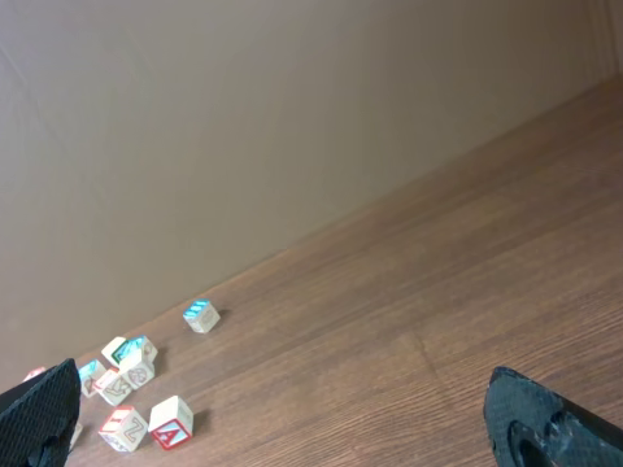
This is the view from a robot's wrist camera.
which farther the surface at (56,317) vs the surface at (129,55): the surface at (56,317)
range to the surface at (277,68): 547 mm
camera depth of the surface at (284,157): 593 mm
farthest of the surface at (428,319) and the surface at (268,175): the surface at (268,175)
depth reading for the surface at (336,35): 543 mm
direct distance the surface at (336,35)–the surface at (268,175): 205 mm
